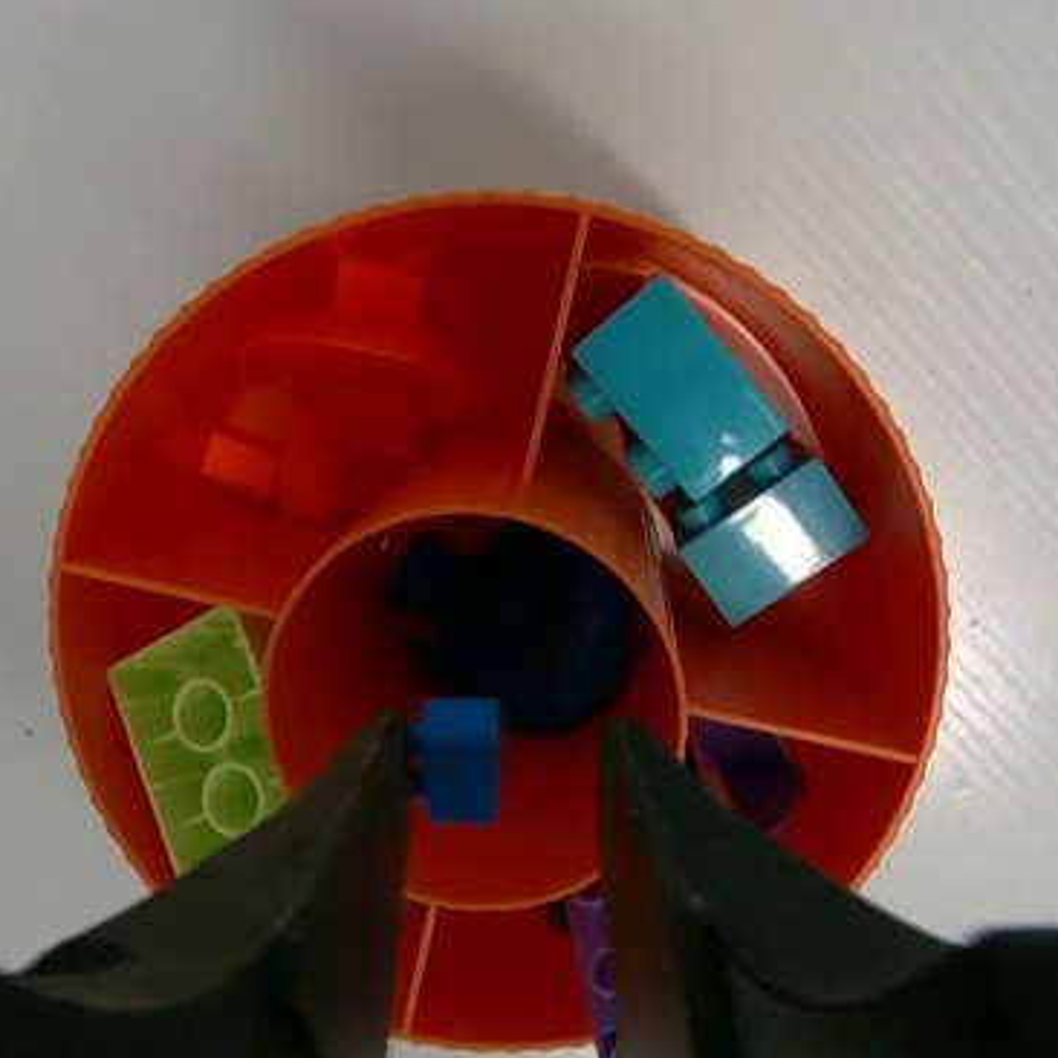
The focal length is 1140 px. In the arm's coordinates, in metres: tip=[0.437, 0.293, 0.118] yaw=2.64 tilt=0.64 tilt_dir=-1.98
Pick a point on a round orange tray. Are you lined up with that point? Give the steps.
Round orange tray: at (484, 281)
Spot straight below the gripper: (499, 734)
Error right in the picture: about -0.006 m
Error up in the picture: about 0.059 m
Picture right, in the arm's axes = (cos(yaw), sin(yaw)) = (cos(2.64), sin(2.64)) = (-0.877, 0.481)
Picture up, in the arm's axes = (-sin(yaw), cos(yaw)) = (-0.481, -0.877)
Move = error right * picture right + error up * picture up = -0.006 * (-0.877, 0.481) + 0.059 * (-0.481, -0.877) = (-0.023, -0.055) m
New position = tip + move = (0.437, 0.293) + (-0.023, -0.055) = (0.414, 0.238) m
Length of the move = sqrt((-0.023)^2 + (-0.055)^2) = 0.060 m
Lined up (within 0.02 m)? 0.060 >= 0.02, so no
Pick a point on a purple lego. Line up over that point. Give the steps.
Purple lego: at (747, 758)
Spot straight below the gripper: (499, 734)
Error right in the picture: about 0.044 m
Error up in the picture: about -0.032 m
Picture right, in the arm's axes = (cos(yaw), sin(yaw)) = (cos(2.64), sin(2.64)) = (-0.877, 0.481)
Picture up, in the arm's axes = (-sin(yaw), cos(yaw)) = (-0.481, -0.877)
Move = error right * picture right + error up * picture up = 0.044 * (-0.877, 0.481) + (-0.032) * (-0.481, -0.877) = (-0.023, 0.049) m
New position = tip + move = (0.437, 0.293) + (-0.023, 0.049) = (0.414, 0.342) m
Length of the move = sqrt((-0.023)^2 + 0.049^2) = 0.054 m
Lined up to begin with (within 0.02 m)? 0.054 >= 0.02, so no
